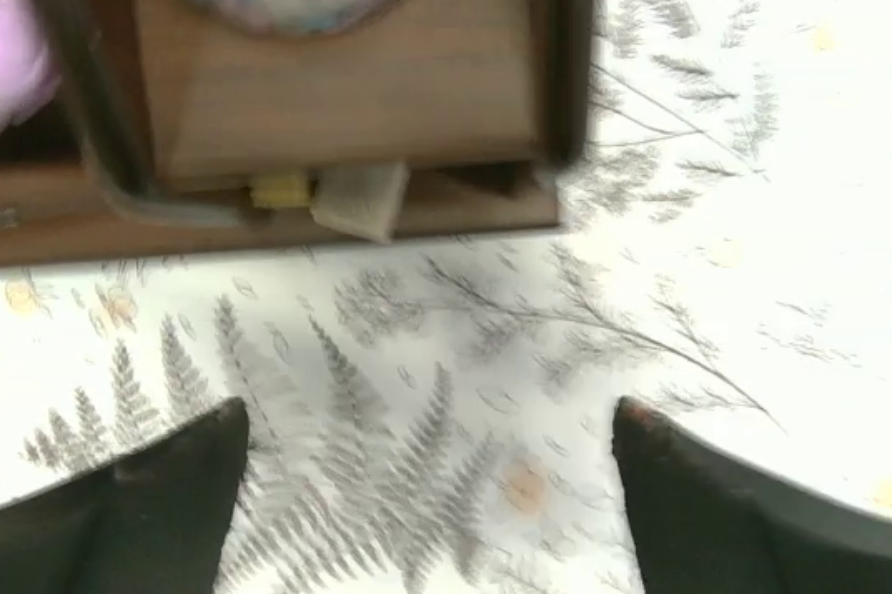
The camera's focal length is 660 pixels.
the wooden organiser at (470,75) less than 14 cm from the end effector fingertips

Yes.

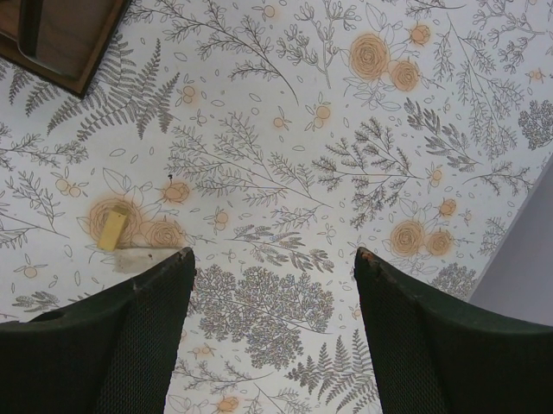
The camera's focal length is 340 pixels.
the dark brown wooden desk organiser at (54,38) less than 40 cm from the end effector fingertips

Yes.

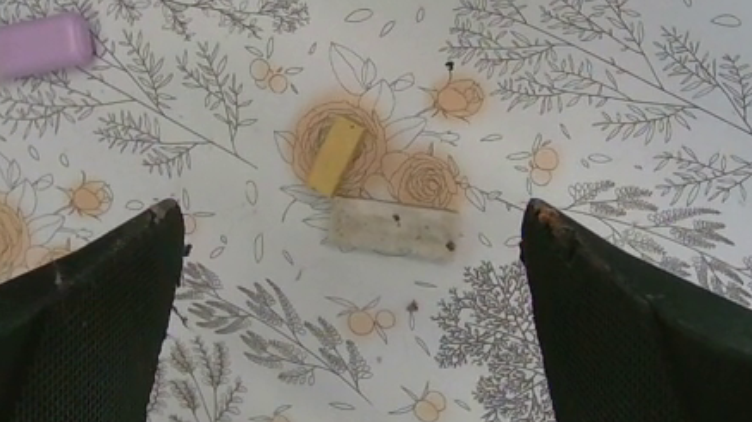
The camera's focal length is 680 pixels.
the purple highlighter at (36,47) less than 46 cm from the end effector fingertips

Yes.

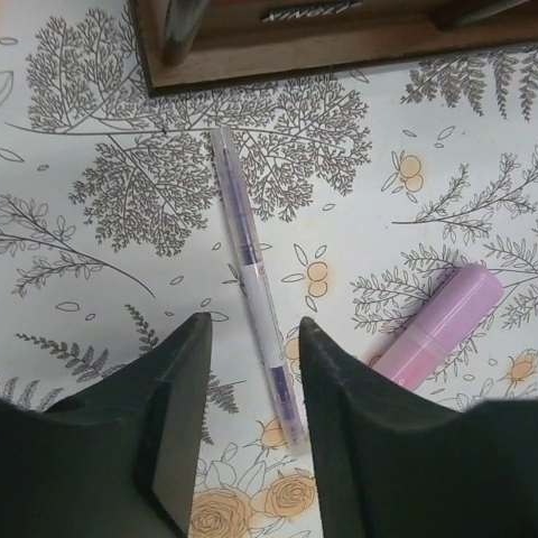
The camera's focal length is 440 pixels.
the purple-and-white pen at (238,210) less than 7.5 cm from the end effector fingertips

Yes.

